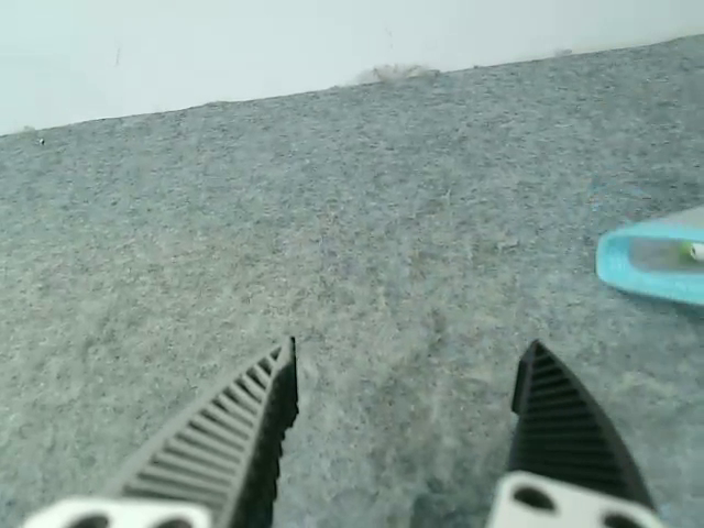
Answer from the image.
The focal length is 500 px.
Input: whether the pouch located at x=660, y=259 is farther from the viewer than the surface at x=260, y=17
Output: No
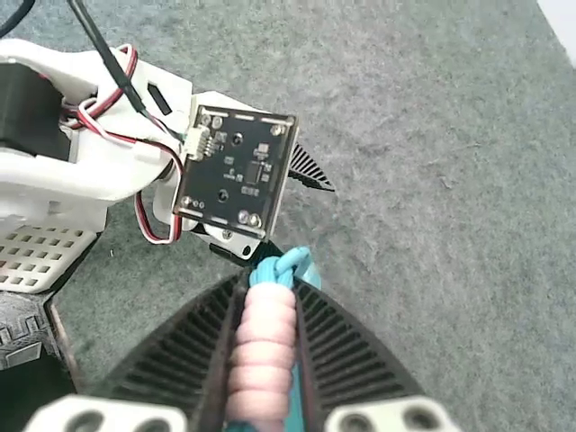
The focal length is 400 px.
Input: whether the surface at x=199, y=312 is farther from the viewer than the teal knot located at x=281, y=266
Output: No
